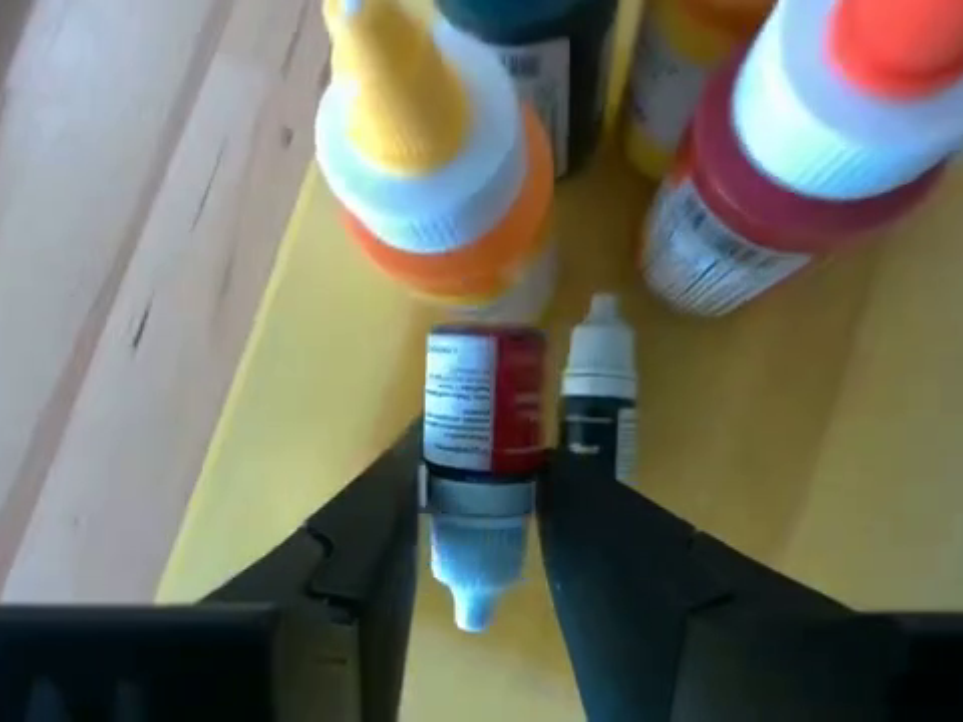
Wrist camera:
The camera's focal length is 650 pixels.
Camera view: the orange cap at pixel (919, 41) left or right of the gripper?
Right, I think.

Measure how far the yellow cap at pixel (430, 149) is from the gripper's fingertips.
Around 2.2in, I'd say.

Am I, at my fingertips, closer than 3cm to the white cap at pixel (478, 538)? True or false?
true

